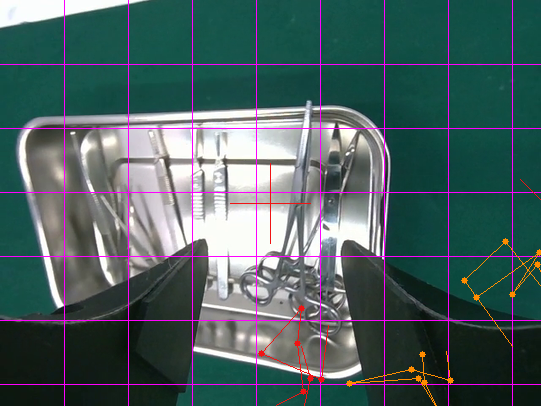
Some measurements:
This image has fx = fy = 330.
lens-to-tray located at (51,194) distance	24.3 cm.
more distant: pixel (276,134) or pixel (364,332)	Pixel (276,134).
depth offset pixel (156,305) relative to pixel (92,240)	-19.3 cm.
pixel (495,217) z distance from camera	19.1 cm.
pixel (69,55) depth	24.4 cm.
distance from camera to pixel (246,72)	21.0 cm.
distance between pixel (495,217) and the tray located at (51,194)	29.9 cm.
